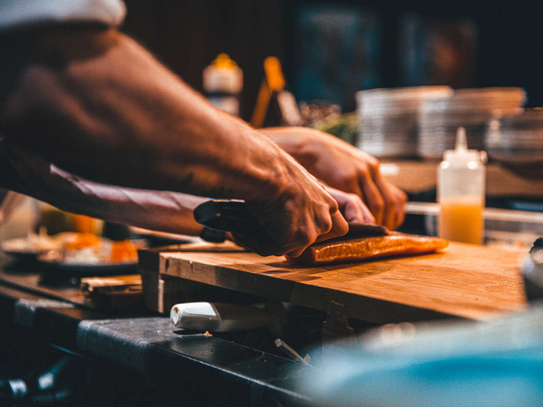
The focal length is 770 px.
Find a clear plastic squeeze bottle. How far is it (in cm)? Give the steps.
Pixel: (462, 193)
Edges: (462, 127), (462, 241)
Span in pixels = 241 - 127 = 114 px
Real span ≈ 19.3 cm
Distance = focal length * real span / span in pixels = 770 * 19.3 / 114 = 130.4 cm
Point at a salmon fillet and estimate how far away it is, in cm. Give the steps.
Pixel: (368, 248)
Edges: (286, 256), (447, 241)
Span in pixels = sqrt((447 - 286)^2 + (256 - 241)^2) = 162 px
Real span ≈ 22.0 cm
Distance = focal length * real span / span in pixels = 770 * 22.0 / 162 = 104.6 cm
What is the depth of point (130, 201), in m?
1.141
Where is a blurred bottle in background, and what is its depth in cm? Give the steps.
Pixel: (224, 83)
Edges: (219, 54), (228, 112)
Span in pixels = sqrt((228 - 219)^2 + (112 - 54)^2) = 59 px
Real span ≈ 15.9 cm
Distance = focal length * real span / span in pixels = 770 * 15.9 / 59 = 207.5 cm
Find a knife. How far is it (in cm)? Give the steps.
Pixel: (249, 224)
Edges: (194, 212), (387, 231)
Span in pixels = sqrt((387 - 194)^2 + (231 - 212)^2) = 194 px
Real span ≈ 23.4 cm
Distance = focal length * real span / span in pixels = 770 * 23.4 / 194 = 92.9 cm
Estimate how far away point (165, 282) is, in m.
1.051
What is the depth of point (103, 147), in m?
0.782
